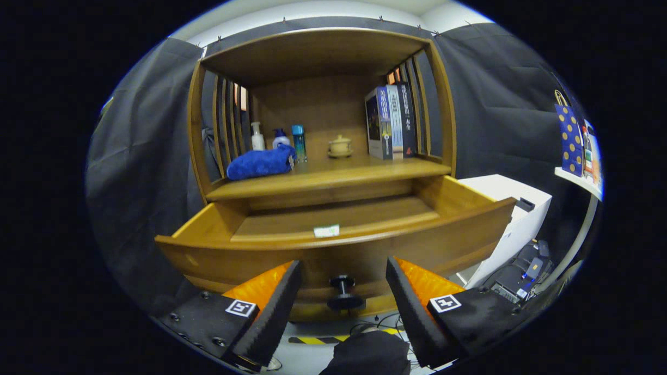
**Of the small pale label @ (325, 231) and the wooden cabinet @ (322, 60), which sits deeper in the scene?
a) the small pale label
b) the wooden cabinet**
b

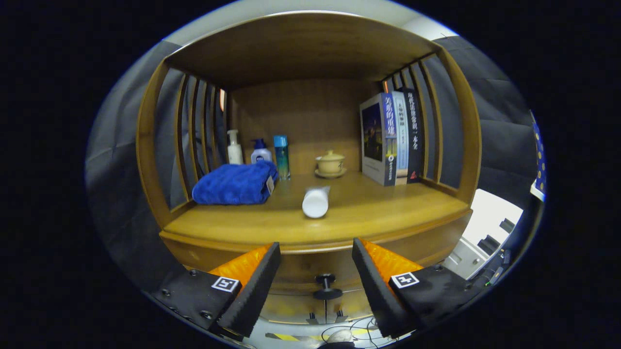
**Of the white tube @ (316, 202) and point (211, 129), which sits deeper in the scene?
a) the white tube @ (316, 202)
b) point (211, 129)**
b

